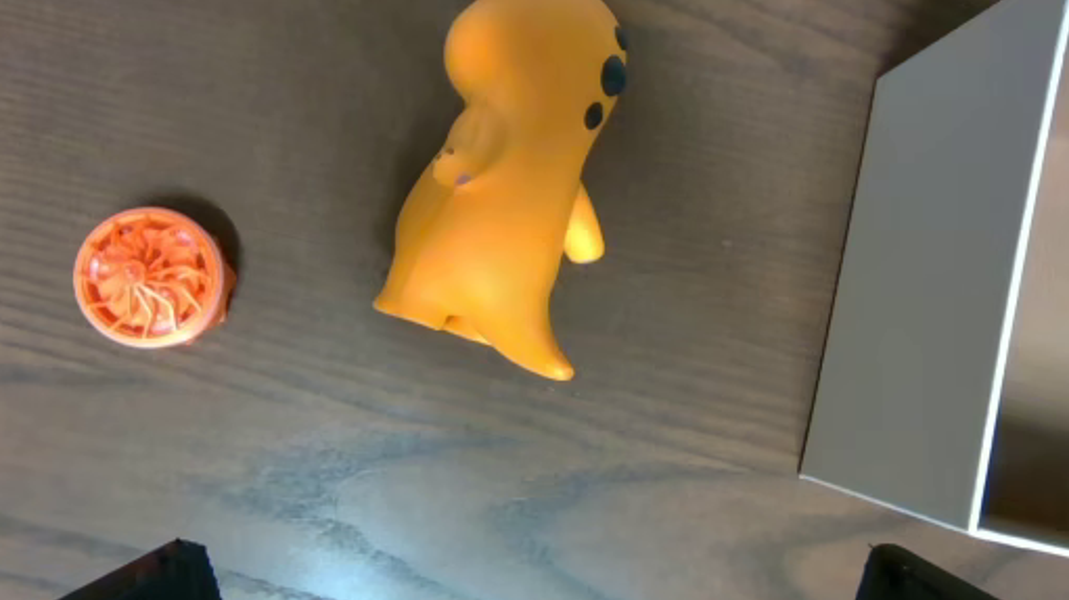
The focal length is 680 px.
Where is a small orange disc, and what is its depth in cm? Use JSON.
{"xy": [155, 279], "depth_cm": 24.6}
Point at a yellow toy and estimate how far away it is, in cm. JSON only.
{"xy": [494, 214], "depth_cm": 22.1}
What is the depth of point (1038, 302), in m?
0.32
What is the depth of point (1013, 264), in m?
0.20
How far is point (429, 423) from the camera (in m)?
0.28
